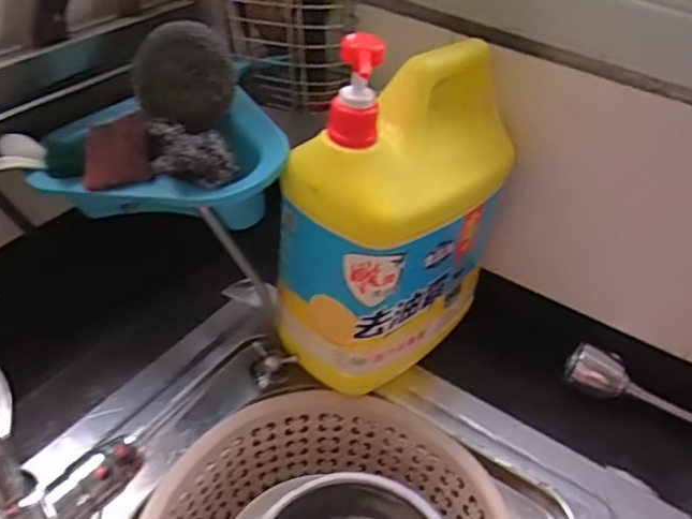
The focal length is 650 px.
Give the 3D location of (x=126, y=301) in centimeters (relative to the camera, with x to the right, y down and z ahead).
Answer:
(-24.6, 4.7, 72.8)

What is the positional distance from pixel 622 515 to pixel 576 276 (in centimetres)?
28.5

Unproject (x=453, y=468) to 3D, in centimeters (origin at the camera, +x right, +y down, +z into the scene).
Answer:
(9.7, 18.9, 58.4)

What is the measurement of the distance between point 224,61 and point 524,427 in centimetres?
43.1

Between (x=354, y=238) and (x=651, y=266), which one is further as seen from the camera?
(x=651, y=266)

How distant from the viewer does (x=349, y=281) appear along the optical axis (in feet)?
1.67

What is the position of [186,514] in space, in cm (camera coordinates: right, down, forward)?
(-13.7, 21.9, 55.7)

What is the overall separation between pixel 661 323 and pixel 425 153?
40.7 centimetres

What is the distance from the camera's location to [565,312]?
667mm

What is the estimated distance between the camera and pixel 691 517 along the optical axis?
0.56 metres

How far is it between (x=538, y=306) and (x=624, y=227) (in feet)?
0.40

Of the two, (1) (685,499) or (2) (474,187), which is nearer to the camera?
(2) (474,187)

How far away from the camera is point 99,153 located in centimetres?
51.2

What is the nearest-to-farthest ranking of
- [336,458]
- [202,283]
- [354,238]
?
[354,238] → [336,458] → [202,283]

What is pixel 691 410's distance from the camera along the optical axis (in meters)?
0.63

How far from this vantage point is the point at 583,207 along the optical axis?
699 millimetres

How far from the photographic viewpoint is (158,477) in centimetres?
54.5

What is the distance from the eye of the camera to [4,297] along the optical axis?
0.66 m

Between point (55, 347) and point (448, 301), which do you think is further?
point (55, 347)

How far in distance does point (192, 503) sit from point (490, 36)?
0.49 m

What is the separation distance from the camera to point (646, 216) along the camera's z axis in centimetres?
64.2

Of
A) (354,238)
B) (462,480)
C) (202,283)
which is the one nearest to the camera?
(354,238)

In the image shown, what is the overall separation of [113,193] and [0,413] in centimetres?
17.8
